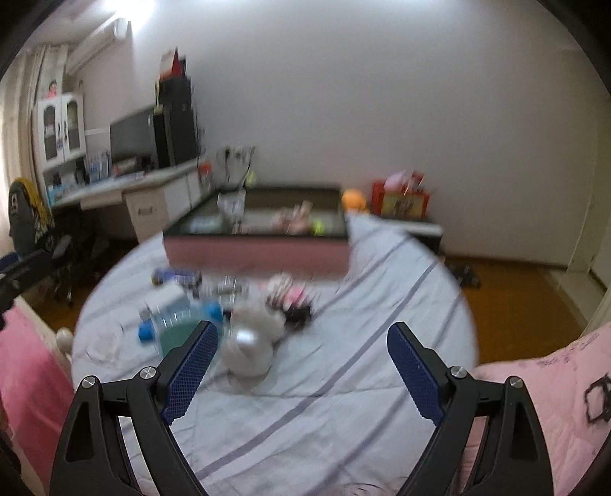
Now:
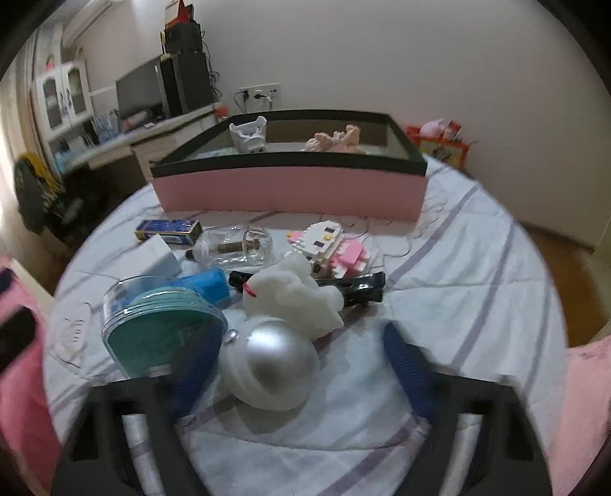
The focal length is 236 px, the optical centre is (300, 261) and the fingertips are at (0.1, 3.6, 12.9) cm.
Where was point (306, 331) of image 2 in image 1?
[266, 332]
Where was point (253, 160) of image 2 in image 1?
[236, 234]
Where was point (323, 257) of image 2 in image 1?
[278, 298]
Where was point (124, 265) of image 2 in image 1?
[151, 299]
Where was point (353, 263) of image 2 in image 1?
[295, 301]
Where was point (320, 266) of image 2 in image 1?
[276, 302]
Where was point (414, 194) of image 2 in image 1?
[342, 257]
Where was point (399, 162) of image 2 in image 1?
[330, 237]
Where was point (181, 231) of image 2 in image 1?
[188, 279]
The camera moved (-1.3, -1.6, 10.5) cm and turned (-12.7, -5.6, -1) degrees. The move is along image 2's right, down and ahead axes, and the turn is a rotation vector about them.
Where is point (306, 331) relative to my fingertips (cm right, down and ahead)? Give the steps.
In image 1: (266, 332)
Lens distortion: small
Without the rotation = (266, 332) rotated by (12.7, 5.6, 1) degrees = (290, 277)
Disparity in y = 277 − 331 = -54 px
Pixels from centre = 277 − 261 = 16 px
Depth = (focal length × move down − pixels from centre × move ahead) / disparity = (236 × (-1.6) − 16 × 10.5) / (-54) = (-377.6 − 168) / (-54) = -545.6 / (-54) = 10.1 cm
Right of the camera = (x − centre x) × depth / focal length = (306 − 300) × 10.1 / 236 = 0.3 cm
Down from the camera = (y − centre y) × depth / focal length = (331 − 261) × 10.1 / 236 = 3.0 cm
Offset = (right, down, depth) − fingertips = (0.3, 3.0, 10.1) − (0.1, 3.6, 12.9) = (0.2, -0.6, -2.8) cm
Would closing now pinch that exact spot? maybe
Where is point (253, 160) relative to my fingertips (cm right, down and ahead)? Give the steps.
In image 1: (236, 234)
Lens distortion: too large to triangulate
Estimated depth ≈ 18.4 cm
Right of the camera ≈ -4.0 cm
Down from the camera ≈ -8.6 cm
Offset = (right, down, depth) − fingertips = (-4.0, -8.6, 18.4) − (0.1, 3.6, 12.9) = (-4.1, -12.2, 5.5) cm
Would closing now pinch that exact spot? no
